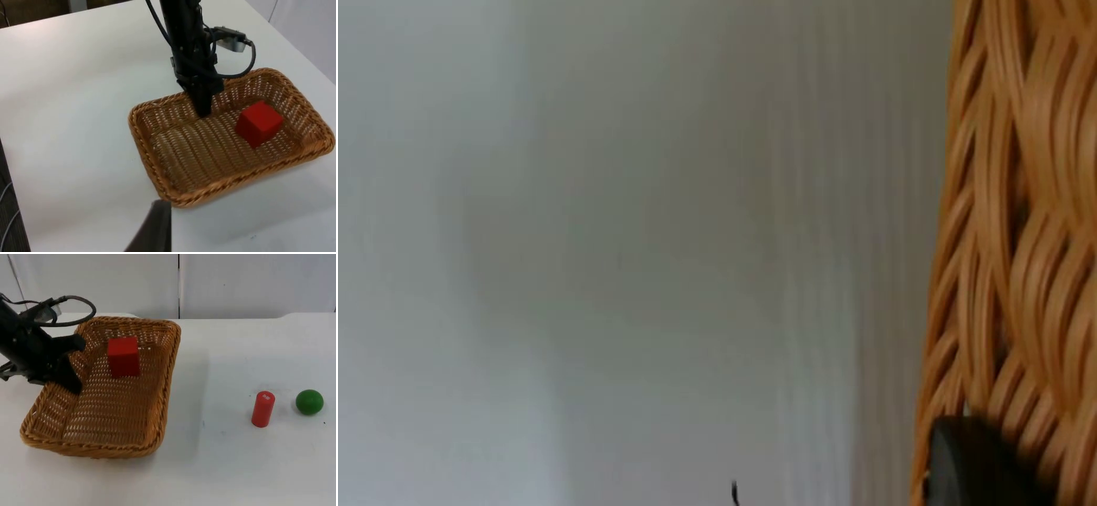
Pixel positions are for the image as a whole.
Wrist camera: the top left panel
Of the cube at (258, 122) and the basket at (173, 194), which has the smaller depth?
The basket.
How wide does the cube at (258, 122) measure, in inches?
2.9 in.
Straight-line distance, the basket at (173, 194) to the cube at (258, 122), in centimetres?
20.6 cm.
